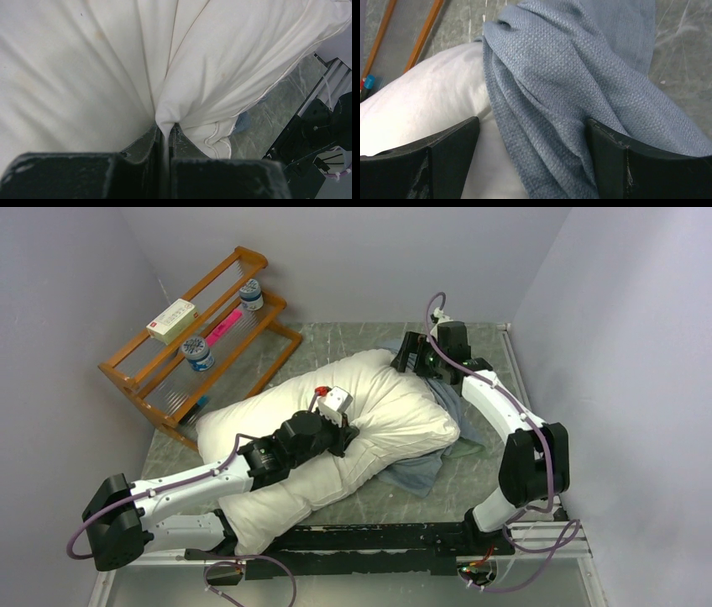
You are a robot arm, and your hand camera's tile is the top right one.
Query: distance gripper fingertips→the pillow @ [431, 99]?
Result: Approx. 3in.
